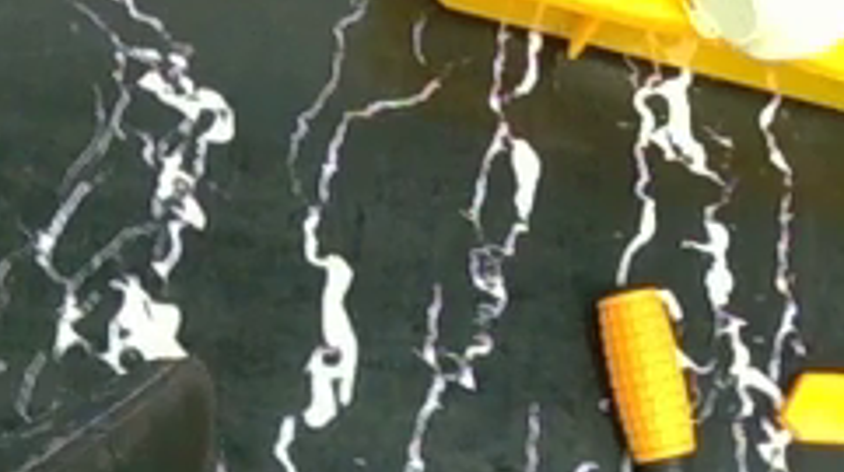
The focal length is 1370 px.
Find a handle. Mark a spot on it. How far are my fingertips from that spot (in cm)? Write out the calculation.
Where the fingertips would meet: pixel (600, 396), depth ≈ 14.9 cm
Handle: pixel (632, 319), depth ≈ 42.7 cm
Ahead = object depth − fingertip depth = 42.7 − 14.9 = 27.8 cm
Right of the fingertips ≈ 0.6 cm
Down from the fingertips ≈ 1.2 cm
Distance = √(ahead² + right² + down²) = √(27.8² + 0.6² + 1.2²) = 27.8 cm
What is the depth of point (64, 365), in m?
0.391
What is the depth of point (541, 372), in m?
0.435
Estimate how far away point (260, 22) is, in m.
0.437
